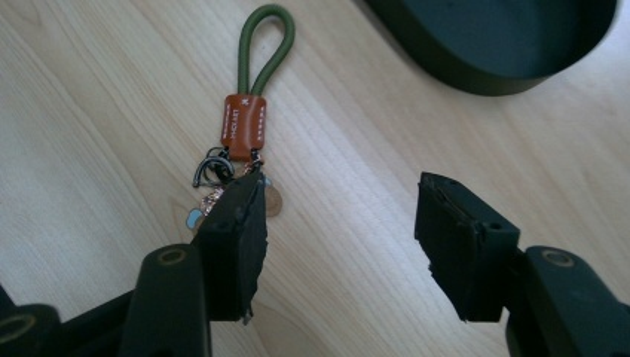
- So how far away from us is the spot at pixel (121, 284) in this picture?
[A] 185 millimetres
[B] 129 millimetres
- [A] 185 millimetres
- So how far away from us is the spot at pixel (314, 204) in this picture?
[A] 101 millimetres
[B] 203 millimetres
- [B] 203 millimetres
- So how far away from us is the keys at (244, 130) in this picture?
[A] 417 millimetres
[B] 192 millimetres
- [B] 192 millimetres
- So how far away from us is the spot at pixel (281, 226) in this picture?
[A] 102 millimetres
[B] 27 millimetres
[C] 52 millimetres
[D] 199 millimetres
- [D] 199 millimetres
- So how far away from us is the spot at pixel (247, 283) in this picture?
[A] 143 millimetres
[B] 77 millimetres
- [B] 77 millimetres
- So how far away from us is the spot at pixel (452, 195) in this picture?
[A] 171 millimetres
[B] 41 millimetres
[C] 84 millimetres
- [C] 84 millimetres
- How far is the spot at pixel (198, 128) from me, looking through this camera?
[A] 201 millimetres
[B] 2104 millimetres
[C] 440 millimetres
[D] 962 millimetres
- [A] 201 millimetres
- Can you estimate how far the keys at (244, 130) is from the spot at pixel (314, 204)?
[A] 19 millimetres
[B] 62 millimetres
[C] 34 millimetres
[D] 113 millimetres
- [B] 62 millimetres
